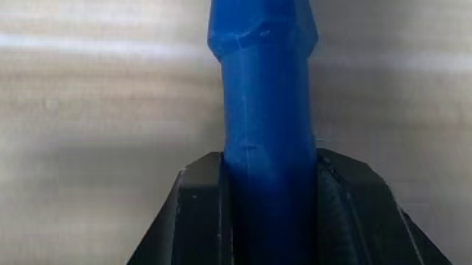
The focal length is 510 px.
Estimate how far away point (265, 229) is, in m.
0.086
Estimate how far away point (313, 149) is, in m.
0.091
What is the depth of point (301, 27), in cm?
9.4
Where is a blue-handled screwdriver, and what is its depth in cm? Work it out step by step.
Pixel: (265, 134)
Edges: (223, 162), (315, 160)
Span in the image = sqrt((315 - 223)^2 + (162 - 160)^2) = 92 px
Real span ≈ 1.6 cm
Depth = focal length * real span / span in the image = 510 * 1.6 / 92 = 8.9 cm
